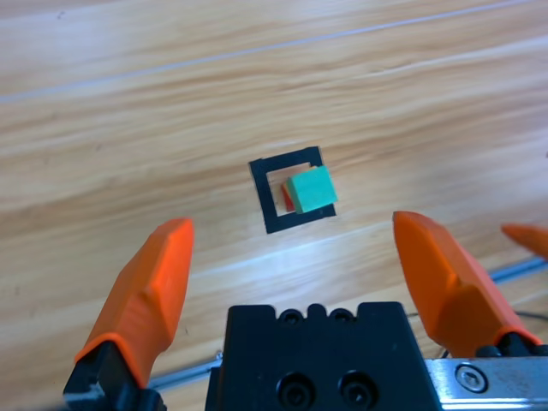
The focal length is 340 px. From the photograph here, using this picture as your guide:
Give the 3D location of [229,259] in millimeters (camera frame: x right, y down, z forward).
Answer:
(-58, 69, 455)

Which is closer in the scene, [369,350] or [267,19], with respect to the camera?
[369,350]

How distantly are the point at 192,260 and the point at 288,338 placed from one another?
0.40 m

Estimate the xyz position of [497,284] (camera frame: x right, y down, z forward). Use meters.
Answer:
(0.333, 0.114, 0.495)

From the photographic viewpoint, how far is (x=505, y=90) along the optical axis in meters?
0.52

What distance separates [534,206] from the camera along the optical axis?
51.6cm

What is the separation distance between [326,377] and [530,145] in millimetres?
616

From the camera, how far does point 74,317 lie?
42.7cm

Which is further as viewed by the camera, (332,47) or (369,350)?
(332,47)

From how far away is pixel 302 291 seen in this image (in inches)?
18.28

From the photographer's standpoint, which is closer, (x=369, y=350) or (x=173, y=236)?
(x=369, y=350)

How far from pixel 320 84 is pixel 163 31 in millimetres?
231

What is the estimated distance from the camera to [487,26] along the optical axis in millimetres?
521

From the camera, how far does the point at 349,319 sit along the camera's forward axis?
0.08 meters

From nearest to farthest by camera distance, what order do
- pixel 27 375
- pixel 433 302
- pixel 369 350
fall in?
pixel 369 350
pixel 433 302
pixel 27 375

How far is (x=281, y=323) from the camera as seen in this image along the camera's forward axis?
0.08 meters

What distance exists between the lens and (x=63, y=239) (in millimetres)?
431

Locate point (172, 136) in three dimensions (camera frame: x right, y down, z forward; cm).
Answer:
(-13.6, -9.7, 45.5)

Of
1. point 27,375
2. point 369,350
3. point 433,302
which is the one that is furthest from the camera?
point 27,375

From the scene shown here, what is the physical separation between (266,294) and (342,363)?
1.318 feet

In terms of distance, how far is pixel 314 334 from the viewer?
0.239 feet

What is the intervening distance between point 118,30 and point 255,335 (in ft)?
1.68

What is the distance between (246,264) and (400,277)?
222 mm
